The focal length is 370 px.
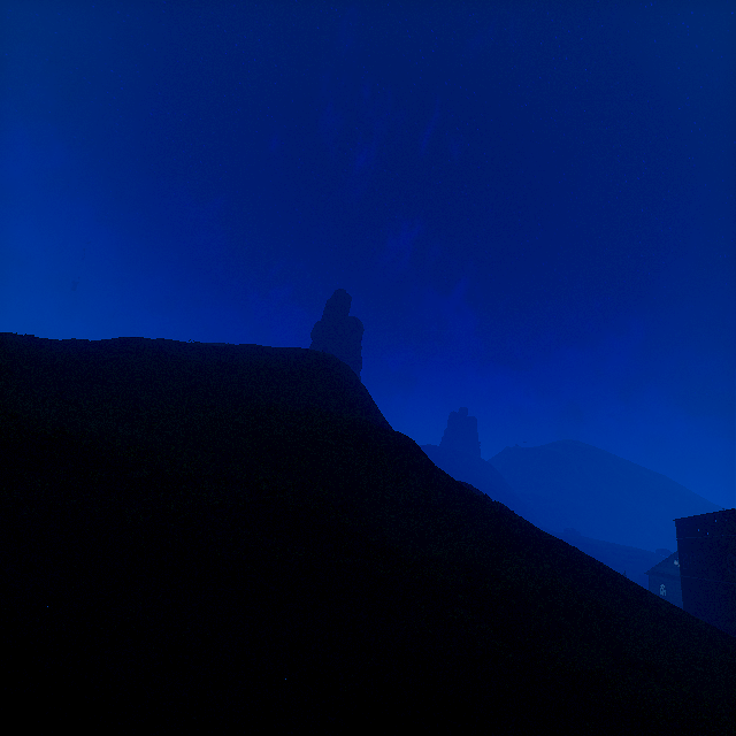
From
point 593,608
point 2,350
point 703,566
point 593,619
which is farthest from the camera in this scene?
point 703,566

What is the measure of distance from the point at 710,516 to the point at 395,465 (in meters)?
35.5

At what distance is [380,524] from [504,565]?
27.7 ft

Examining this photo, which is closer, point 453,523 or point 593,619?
point 593,619

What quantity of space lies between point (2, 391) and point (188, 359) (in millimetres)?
17057

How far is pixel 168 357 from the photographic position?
3584 cm

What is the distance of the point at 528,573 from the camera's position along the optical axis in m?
21.3

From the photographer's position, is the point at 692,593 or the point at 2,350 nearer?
the point at 2,350

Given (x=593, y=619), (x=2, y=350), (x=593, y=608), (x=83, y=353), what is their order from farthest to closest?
(x=83, y=353) > (x=2, y=350) > (x=593, y=608) > (x=593, y=619)

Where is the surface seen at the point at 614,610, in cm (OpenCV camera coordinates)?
(1393, 1367, 2078)

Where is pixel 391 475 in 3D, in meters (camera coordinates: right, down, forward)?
(1.64, 7.47, 25.58)

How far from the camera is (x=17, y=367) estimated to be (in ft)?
73.9

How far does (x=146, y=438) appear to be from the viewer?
1902cm

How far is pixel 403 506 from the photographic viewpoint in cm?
2448

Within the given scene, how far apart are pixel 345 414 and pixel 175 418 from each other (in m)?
13.6

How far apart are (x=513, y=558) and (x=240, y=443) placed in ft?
59.5

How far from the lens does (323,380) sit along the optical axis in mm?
41750

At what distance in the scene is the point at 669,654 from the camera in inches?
686

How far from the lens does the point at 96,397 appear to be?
23.3 metres

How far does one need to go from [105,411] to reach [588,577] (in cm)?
3199

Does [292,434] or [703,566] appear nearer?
[292,434]

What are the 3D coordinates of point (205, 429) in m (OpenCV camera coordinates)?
(-9.62, 3.64, 21.77)

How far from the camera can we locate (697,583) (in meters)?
38.9
